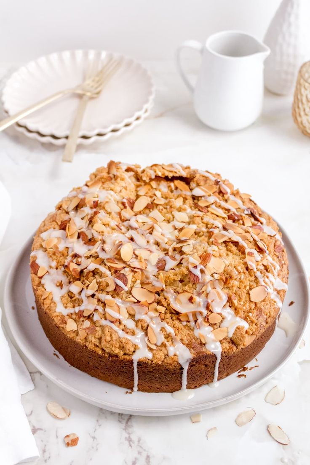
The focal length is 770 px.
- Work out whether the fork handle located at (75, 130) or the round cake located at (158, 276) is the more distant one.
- Farther: the fork handle
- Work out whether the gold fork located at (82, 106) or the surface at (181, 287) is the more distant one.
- Farther: the gold fork located at (82, 106)
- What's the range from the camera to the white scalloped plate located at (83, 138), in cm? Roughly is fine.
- The depth is 94 centimetres.
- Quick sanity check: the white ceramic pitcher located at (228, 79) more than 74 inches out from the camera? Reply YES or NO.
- NO
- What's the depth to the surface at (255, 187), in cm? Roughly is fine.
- Approximately 92 centimetres.
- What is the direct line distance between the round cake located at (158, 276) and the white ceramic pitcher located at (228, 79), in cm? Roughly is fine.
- Just about 32 centimetres.
